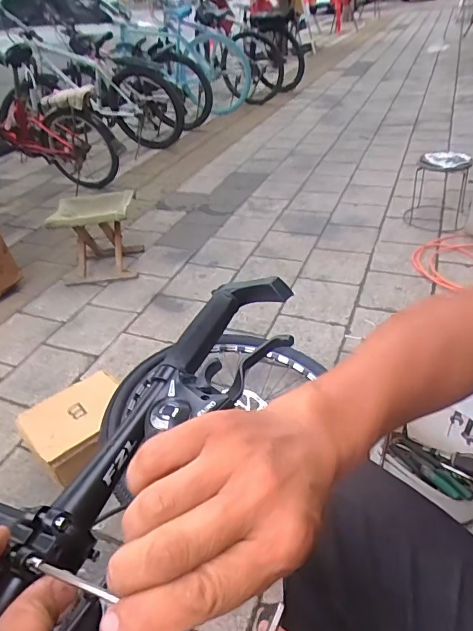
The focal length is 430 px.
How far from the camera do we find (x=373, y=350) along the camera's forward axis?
32.6cm

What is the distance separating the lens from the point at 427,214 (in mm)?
2042

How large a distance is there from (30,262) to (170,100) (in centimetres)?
134.1

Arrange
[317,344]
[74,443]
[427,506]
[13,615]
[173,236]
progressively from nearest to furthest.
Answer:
1. [13,615]
2. [427,506]
3. [74,443]
4. [317,344]
5. [173,236]

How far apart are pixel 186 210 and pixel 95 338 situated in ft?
3.119

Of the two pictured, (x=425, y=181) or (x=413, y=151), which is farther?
(x=413, y=151)

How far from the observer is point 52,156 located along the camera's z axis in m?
2.431

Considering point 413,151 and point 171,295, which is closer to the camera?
point 171,295

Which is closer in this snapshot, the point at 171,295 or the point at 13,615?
the point at 13,615

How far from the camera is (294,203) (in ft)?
7.122

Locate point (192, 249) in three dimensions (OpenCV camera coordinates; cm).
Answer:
(-20.5, -30.7, 200.7)

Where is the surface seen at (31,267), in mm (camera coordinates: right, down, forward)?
(-909, -212, 1911)

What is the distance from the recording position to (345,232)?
6.428 ft

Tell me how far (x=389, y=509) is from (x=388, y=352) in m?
0.261

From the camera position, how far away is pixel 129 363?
4.555ft

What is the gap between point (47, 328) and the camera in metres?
1.556

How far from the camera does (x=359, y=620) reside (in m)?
0.481

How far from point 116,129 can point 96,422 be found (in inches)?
83.25

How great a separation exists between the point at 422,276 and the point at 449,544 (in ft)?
4.235

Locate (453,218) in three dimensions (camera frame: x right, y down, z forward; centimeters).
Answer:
(102.2, -45.4, 202.8)

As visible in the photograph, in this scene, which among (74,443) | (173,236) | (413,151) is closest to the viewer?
(74,443)

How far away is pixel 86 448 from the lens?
40.31 inches

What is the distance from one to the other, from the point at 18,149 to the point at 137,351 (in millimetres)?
1756
